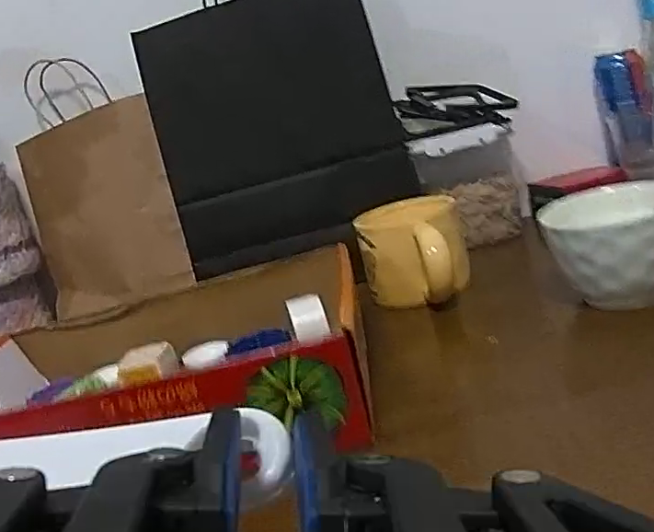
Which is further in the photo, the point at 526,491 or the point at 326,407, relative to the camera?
the point at 326,407

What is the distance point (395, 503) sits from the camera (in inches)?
3.46

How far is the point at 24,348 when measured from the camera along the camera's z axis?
0.602 metres

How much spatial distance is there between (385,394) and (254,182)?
0.343 metres

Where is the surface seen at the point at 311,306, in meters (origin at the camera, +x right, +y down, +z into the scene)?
(-0.012, 0.031, 0.532)

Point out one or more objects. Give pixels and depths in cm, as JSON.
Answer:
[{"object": "yellow mug", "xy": [415, 248], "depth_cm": 58.0}]

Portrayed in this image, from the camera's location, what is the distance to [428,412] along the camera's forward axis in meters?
0.401

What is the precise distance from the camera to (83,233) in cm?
79.5

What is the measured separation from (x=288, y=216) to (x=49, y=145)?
32.7cm

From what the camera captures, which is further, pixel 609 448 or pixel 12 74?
pixel 12 74

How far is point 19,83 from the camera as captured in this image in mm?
817

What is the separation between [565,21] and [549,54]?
4.7cm

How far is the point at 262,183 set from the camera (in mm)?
716

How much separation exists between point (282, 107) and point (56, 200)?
32.1 centimetres

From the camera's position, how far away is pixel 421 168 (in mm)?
708

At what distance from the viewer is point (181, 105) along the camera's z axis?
70.8 cm

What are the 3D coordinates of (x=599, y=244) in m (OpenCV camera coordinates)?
(0.183, -0.014, 0.435)

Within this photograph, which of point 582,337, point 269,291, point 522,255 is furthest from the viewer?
point 522,255
